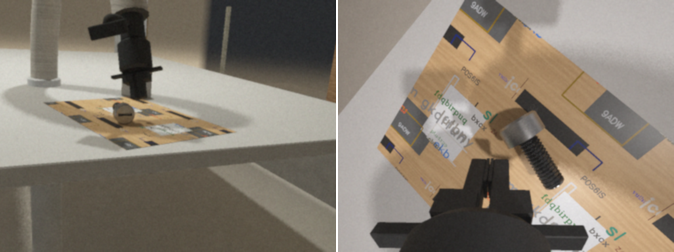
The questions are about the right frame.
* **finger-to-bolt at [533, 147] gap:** 4 centimetres
